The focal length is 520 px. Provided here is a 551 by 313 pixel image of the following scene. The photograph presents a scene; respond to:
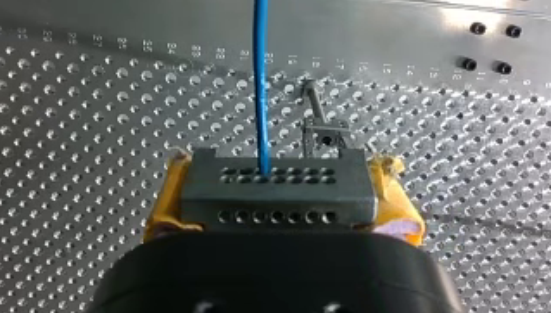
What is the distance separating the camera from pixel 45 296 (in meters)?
0.532

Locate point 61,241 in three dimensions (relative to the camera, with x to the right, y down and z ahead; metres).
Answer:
(-0.206, 0.081, 0.505)

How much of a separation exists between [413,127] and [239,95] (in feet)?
0.534

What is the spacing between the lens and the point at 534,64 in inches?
17.94

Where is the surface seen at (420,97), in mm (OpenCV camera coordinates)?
(131, -53, 467)

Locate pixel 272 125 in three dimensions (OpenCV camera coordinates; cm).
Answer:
(-0.3, -2.9, 48.0)

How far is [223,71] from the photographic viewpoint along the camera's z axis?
458 mm

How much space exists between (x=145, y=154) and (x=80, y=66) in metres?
0.097

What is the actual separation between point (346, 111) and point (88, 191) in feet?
0.810

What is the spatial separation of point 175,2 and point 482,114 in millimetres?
290

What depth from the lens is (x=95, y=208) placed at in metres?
0.492

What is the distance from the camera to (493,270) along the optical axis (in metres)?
0.542

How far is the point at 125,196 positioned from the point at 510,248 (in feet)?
1.278

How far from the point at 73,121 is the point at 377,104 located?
0.908 ft

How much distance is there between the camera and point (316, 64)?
0.455m

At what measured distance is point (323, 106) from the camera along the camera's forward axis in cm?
47.0

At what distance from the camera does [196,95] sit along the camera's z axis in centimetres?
46.7

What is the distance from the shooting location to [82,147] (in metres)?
0.479
